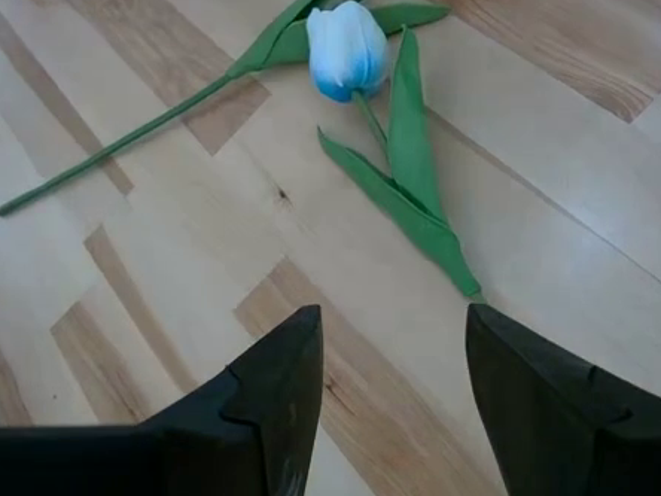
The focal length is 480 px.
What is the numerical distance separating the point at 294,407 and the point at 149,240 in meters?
0.211

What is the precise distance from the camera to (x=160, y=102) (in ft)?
0.943

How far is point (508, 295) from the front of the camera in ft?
0.622

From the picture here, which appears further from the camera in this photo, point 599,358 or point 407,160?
point 407,160

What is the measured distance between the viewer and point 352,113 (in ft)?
0.779

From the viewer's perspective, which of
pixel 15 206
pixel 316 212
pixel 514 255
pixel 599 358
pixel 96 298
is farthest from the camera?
pixel 15 206

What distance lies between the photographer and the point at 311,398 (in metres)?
0.089

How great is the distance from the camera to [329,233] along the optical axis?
0.739 feet

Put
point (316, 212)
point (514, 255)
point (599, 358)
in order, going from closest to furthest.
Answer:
point (599, 358), point (514, 255), point (316, 212)

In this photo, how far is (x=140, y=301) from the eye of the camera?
0.255 metres

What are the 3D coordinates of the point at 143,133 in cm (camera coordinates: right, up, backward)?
(-10.8, 6.7, -28.4)

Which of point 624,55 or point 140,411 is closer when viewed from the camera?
point 624,55

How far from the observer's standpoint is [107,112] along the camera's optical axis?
0.301m

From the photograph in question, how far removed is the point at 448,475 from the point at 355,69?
171mm

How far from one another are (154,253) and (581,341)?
20.7 centimetres

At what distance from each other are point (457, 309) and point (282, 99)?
0.467 ft

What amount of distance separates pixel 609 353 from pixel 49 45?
0.386 metres

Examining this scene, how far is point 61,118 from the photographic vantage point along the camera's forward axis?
12.44 inches

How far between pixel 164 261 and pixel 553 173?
0.632 ft

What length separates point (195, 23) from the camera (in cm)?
29.4

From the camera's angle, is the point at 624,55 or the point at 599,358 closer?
the point at 599,358

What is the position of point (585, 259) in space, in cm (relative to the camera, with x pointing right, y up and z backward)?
(9.9, -0.5, -18.2)

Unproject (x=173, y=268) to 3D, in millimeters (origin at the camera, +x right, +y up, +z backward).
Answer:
(-80, -11, -253)
